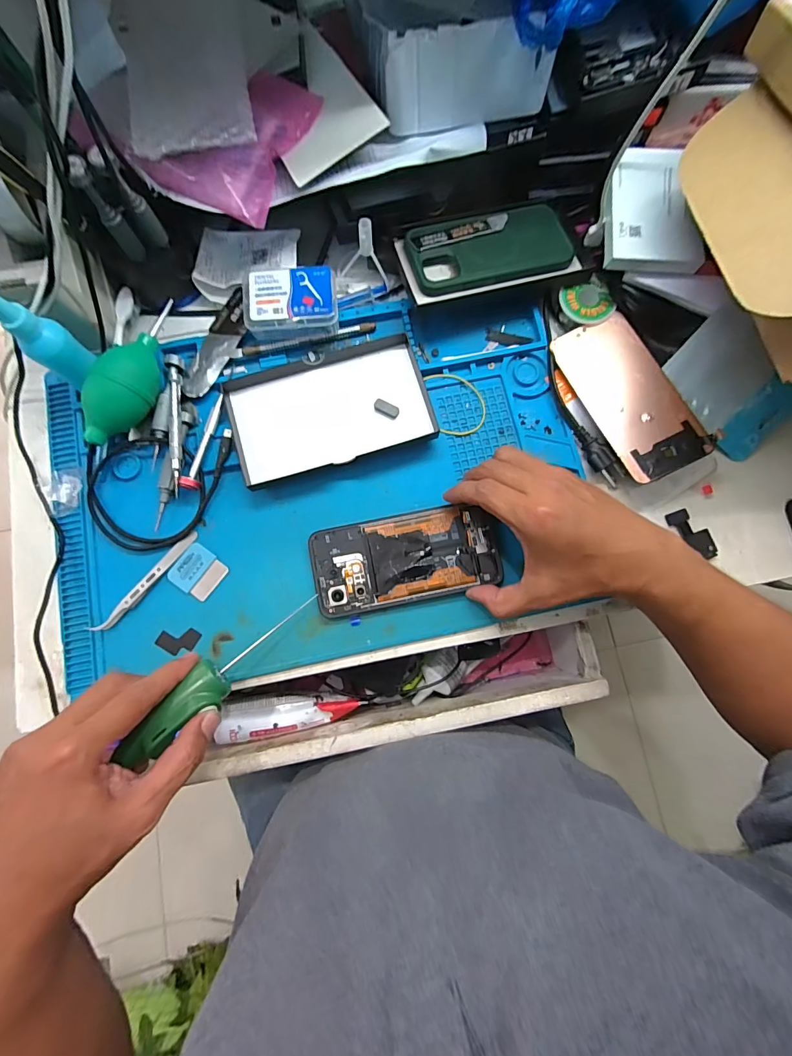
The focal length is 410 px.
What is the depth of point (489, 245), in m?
0.376
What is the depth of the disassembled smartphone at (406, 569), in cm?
35.5
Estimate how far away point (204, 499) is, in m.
0.355
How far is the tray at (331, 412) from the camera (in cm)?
37.6
